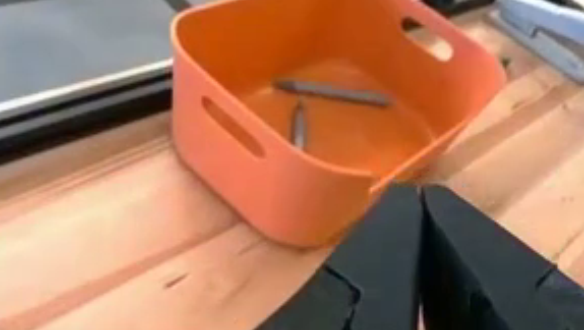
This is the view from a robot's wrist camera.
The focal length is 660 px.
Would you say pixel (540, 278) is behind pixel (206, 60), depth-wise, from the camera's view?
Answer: no
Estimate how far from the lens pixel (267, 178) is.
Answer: about 0.34 m
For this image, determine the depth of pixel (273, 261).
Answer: about 0.37 m
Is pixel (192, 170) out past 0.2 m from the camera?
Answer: yes
